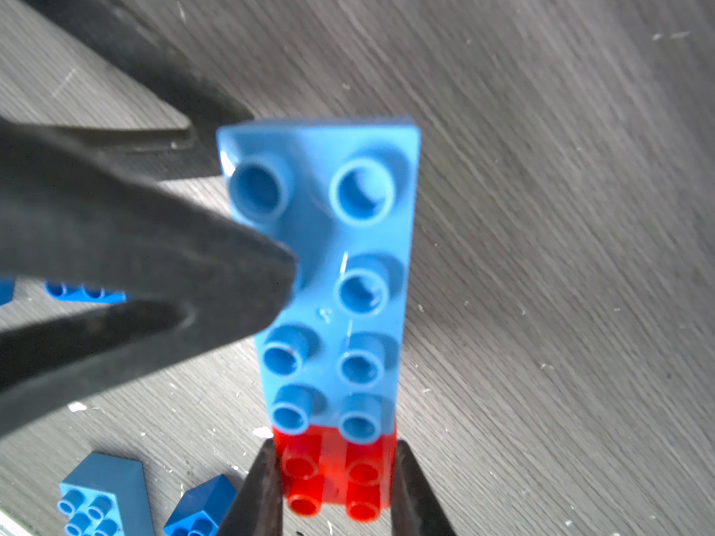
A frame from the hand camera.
> Tell me which of the red brick @ column 337, row 474 and the spot at pixel column 537, row 362 is more distant from the lens.
The spot at pixel column 537, row 362
> What distance is the spot at pixel column 616, row 453 from the camera at? Roughly is fine.
13 centimetres
> Tell me the distance between the camera and the spot at pixel column 450, row 429. Roughly is fine.
14 centimetres
> From the spot at pixel column 67, row 53, how far is the red brick @ column 337, row 474? Roughly is fine.
16 centimetres
> Does the spot at pixel column 574, row 331 sit beyond the 30 centimetres mark from the camera?
No
> Find the depth of the spot at pixel column 612, row 170. Roughly is fine.
10 centimetres
> If I'm looking through this camera, how far away is the spot at pixel column 358, row 64? Roughly is fine.
10 centimetres
